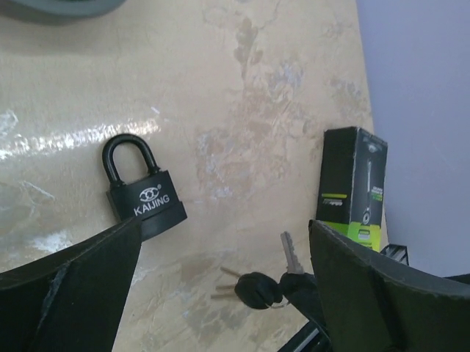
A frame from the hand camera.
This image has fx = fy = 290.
Relative to the gripper, how far over to the left or right is the small silver key, in m? Answer: right 0.043
Looking at this frame, should the TCP go left to align with the black padlock? Answer: Yes.
How far must the end effector move forward until its tips are level with the black padlock, in m? Answer: 0.064
